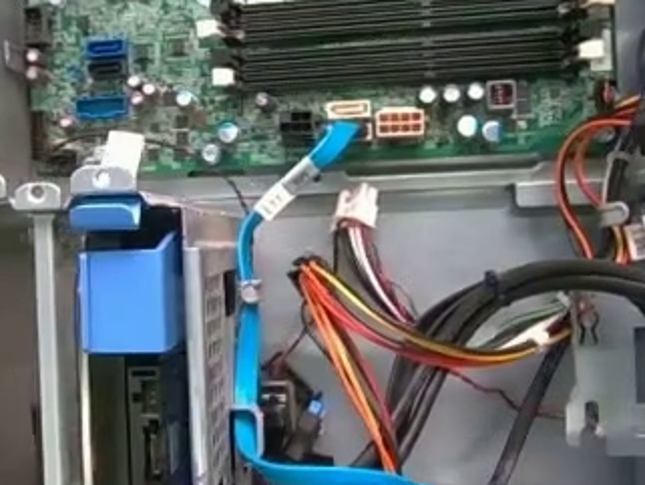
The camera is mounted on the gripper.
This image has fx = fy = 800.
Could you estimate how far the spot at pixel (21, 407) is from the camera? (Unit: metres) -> About 0.334 metres from the camera.
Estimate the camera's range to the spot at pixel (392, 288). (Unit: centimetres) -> About 32.7 centimetres from the camera.
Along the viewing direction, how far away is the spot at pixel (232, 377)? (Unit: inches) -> 10.5 inches, roughly.
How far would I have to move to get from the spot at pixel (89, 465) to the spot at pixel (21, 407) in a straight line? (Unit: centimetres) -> About 14.2 centimetres, straight-line.
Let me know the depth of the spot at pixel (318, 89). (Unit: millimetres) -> Approximately 345 millimetres.
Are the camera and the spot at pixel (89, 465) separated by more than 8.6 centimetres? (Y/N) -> Y
